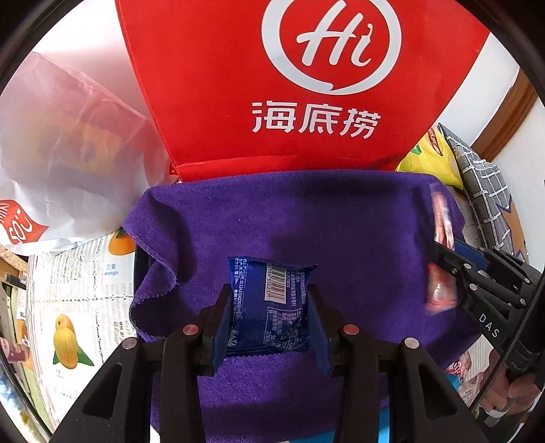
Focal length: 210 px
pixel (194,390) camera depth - 0.049m
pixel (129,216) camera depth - 0.146m
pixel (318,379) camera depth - 0.140m
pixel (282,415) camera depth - 0.124m
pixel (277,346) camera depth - 0.098m
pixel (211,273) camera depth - 0.170m
